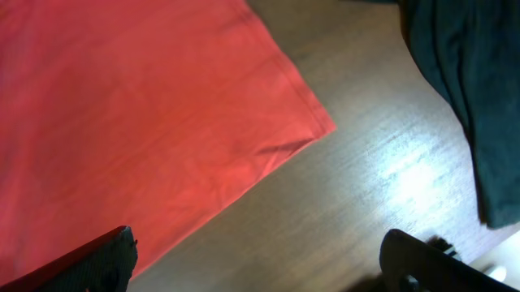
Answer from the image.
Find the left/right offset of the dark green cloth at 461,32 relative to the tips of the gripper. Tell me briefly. Best guess: 0.246 metres to the right.
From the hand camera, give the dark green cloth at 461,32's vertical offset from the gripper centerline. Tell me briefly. Looks like 0.065 metres up.
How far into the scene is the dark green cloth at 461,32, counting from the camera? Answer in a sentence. The camera is 0.318 metres from the dark green cloth at 461,32.
